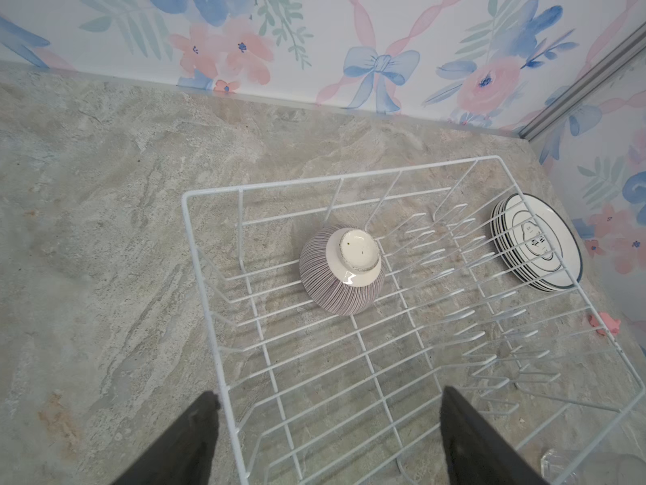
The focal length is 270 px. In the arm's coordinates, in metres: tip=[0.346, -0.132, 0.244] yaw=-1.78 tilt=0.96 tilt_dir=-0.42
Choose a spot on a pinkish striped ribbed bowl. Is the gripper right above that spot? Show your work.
Pinkish striped ribbed bowl: pixel (343, 298)
Going straight down, the gripper lands at: (257, 399)
Offset right in the picture ~ 0.079 m
Offset up in the picture ~ 0.094 m
Picture right, in the arm's axes = (cos(yaw), sin(yaw)) = (cos(-1.78), sin(-1.78)) = (-0.208, -0.978)
Picture up, in the arm's axes = (-sin(yaw), cos(yaw)) = (0.978, -0.208)
Move = offset right * picture right + offset up * picture up = 0.079 * (-0.208, -0.978) + 0.094 * (0.978, -0.208) = (0.075, -0.097) m
Target = tip + move = (0.346, -0.132) + (0.075, -0.097) = (0.421, -0.229) m
Length of the move = sqrt(0.075**2 + (-0.097)**2) = 0.123 m
Lined up (within 0.02 m)? 0.123 >= 0.02, so no
